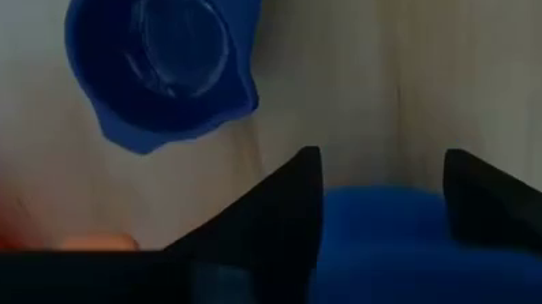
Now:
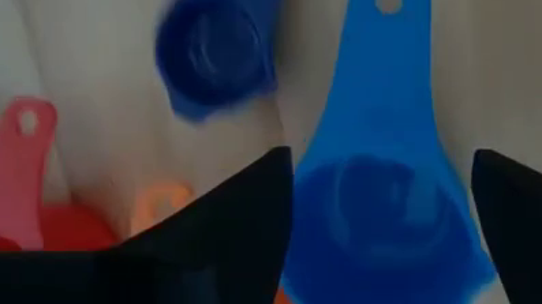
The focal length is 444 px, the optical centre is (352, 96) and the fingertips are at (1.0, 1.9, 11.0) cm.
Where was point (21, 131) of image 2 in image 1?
out of view
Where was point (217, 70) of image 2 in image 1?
[167, 77]
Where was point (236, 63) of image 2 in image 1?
[196, 67]
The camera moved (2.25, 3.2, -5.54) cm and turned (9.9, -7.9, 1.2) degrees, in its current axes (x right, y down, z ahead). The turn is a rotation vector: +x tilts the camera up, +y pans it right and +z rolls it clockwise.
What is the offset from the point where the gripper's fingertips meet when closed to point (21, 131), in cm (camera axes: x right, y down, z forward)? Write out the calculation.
In image 1: out of view, so can't triangulate
Depth by eye ≈ 20.6 cm
Right of the camera ≈ -15.6 cm
Down from the camera ≈ 1.6 cm
From the fingertips = (right, down, depth) − fingertips = (-15.6, 1.6, 20.6) − (1.0, 1.9, 11.0) = (-16.6, -0.3, 9.6) cm
Would the fingertips close on that exact spot? no
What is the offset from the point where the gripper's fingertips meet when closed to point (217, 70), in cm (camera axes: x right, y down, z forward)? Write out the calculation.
In image 1: (167, 77)
Lens distortion: small
Without the rotation = (167, 77) rotated by (-9.9, 7.9, -1.2) degrees = (235, 156)
Shift in y = 156 − 70 = 86 px
Pixels from centre = 156 − 96 = 60 px
Depth = (focal length × move down − pixels from centre × move ahead) ÷ shift = (444 × 3.2 − 60 × (-5.54)) ÷ 86 = (1420.8 − (-332.4)) ÷ 86 = 1753.2 ÷ 86 = 20.4 cm
Right of the camera = (x − centre x) × depth ÷ focal length = (217 − 352) × 20.4 ÷ 444 = -6.2 cm
Down from the camera = (y − centre y) × depth ÷ focal length = (70 − 96) × 20.4 ÷ 444 = -1.2 cm
From the fingertips = (right, down, depth) − fingertips = (-6.2, -1.2, 20.4) − (1.0, 1.9, 11.0) = (-7.2, -3.1, 9.4) cm
Would the fingertips close on that exact spot? no
